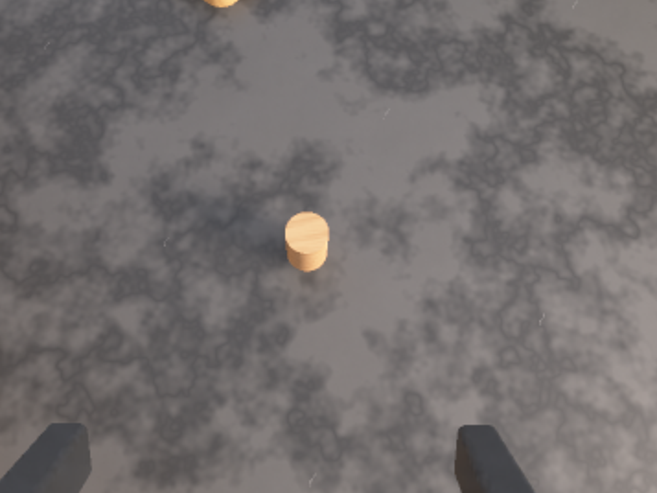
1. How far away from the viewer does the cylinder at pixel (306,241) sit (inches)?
~14.7 inches
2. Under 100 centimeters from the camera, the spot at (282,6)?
yes
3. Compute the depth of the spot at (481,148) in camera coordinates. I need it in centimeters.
~44.3 centimeters
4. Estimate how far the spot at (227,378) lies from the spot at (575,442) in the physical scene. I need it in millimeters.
~227 millimeters
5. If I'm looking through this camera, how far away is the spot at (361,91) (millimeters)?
~454 millimeters
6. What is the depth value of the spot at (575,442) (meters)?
~0.382 meters
